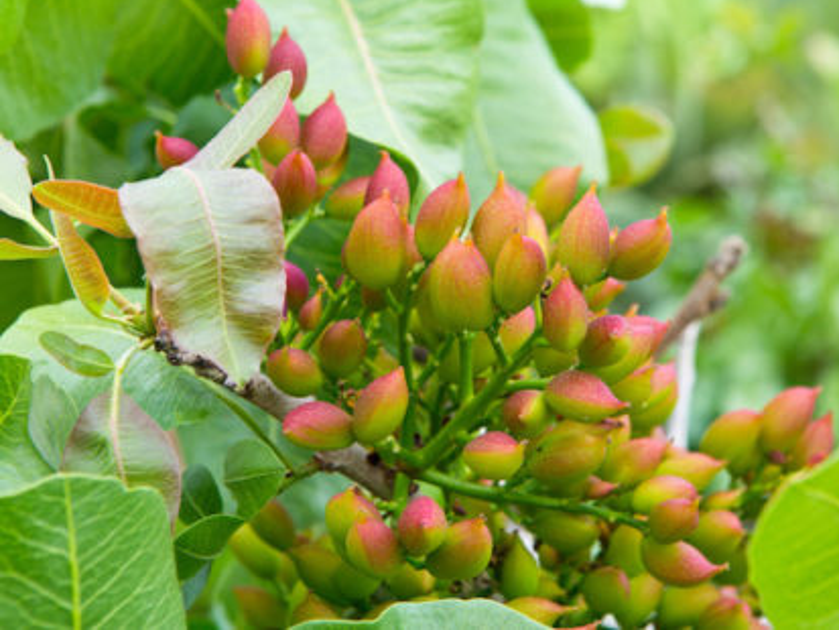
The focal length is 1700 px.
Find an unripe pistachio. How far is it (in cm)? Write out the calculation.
Position in the image: (586, 240)
Endpoints: (582, 283), (592, 187)
Apparent size = sqrt((592 - 582)^2 + (283 - 187)^2) = 97 px
Actual size: about 2.0 cm
Distance from the camera = focal length * actual size / apparent size = 1700 * 2.0 / 97 = 35.1 cm
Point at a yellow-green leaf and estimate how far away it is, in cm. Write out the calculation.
Position in the image: (84, 204)
Endpoints: (35, 185), (131, 230)
Apparent size = sqrt((131 - 35)^2 + (230 - 185)^2) = 106 px
Actual size: about 2.1 cm
Distance from the camera = focal length * actual size / apparent size = 1700 * 2.1 / 106 = 33.7 cm
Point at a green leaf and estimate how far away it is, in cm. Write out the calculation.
Position in the image: (212, 261)
Endpoints: (181, 167), (250, 374)
Apparent size = sqrt((250 - 181)^2 + (374 - 167)^2) = 218 px
Actual size: about 4.2 cm
Distance from the camera = focal length * actual size / apparent size = 1700 * 4.2 / 218 = 32.8 cm
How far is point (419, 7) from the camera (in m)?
0.445
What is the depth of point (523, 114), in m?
0.488
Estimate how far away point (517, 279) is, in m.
0.346
